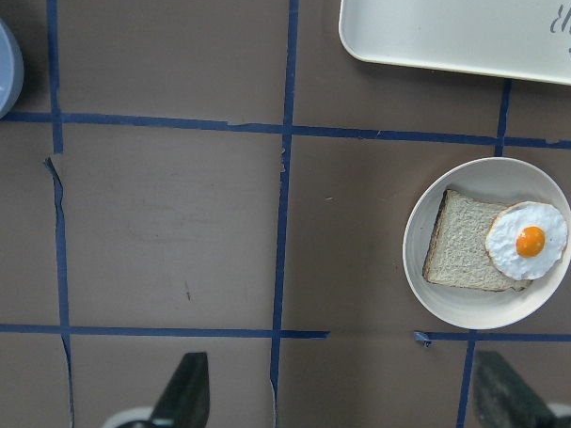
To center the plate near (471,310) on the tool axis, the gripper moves 18.3 centimetres to the right and 10.5 centimetres down.
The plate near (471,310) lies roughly 40.5 centimetres from the fingertips.
